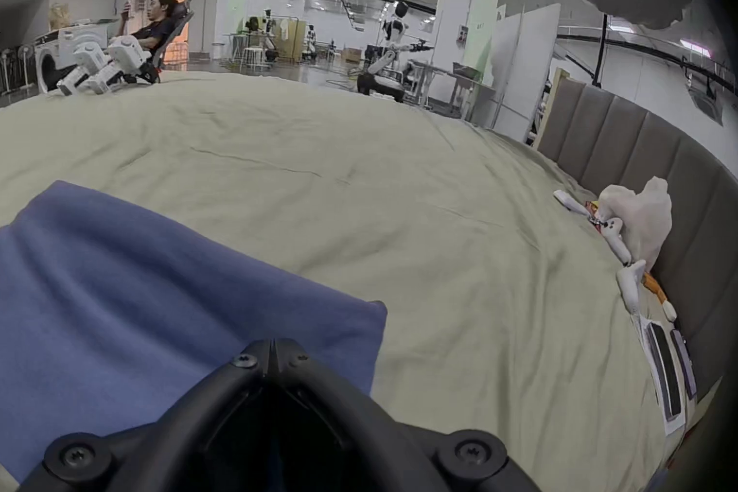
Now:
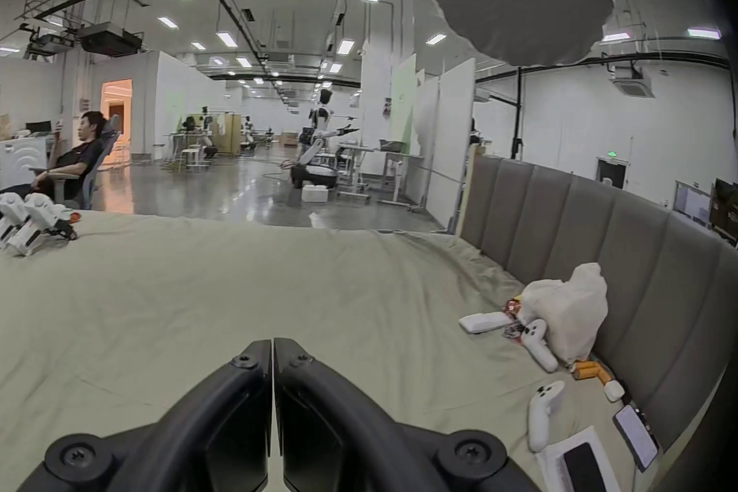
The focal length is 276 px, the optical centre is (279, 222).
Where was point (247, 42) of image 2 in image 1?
out of view
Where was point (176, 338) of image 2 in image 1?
[303, 134]
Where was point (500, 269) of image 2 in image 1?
[576, 182]
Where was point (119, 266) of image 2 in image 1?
[218, 94]
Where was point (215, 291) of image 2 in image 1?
[329, 115]
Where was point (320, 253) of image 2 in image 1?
[418, 118]
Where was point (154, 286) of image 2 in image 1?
[263, 105]
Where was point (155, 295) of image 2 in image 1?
[267, 110]
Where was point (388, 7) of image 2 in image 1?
out of view
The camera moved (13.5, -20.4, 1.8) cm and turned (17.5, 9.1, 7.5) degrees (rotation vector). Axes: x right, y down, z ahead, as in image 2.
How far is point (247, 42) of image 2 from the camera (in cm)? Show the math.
In image 1: out of view, so can't triangulate
Depth by eye ≈ 651.3 cm
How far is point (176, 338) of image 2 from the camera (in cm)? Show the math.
In image 1: (303, 134)
Lens distortion: too large to triangulate
Depth by eye ≈ 42.8 cm
